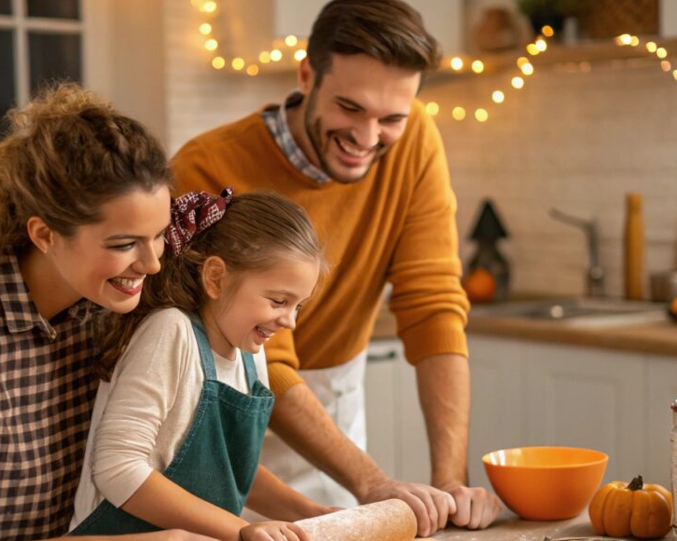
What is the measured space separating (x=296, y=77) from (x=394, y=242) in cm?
222

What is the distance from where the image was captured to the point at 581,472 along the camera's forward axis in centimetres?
186

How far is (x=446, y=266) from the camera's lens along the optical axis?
2.44m

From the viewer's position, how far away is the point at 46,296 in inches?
63.0

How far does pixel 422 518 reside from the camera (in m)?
1.80

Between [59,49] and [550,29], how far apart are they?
169 centimetres

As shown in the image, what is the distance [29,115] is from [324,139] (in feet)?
2.37

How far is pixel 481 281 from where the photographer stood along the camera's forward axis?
4.35 meters

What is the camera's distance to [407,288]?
2422 mm

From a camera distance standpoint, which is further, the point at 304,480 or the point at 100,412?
the point at 304,480

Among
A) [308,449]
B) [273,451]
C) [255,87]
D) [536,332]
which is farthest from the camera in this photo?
[255,87]

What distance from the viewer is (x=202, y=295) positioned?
1757 mm

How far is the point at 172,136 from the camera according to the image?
4.28 metres

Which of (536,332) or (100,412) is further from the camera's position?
(536,332)

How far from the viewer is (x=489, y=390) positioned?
3.92 m

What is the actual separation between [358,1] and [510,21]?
2.36 metres

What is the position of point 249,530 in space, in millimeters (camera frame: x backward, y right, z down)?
(-1595, -114, 332)

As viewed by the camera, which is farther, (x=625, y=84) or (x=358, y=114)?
(x=625, y=84)

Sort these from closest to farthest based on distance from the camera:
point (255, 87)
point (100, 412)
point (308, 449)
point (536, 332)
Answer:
point (100, 412), point (308, 449), point (536, 332), point (255, 87)

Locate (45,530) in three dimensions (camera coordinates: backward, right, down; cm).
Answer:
(-162, -38, 34)

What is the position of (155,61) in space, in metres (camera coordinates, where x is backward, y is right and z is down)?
(-4.32, -0.63, -0.72)

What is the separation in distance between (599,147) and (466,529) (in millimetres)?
2735

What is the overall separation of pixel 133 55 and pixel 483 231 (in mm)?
1394
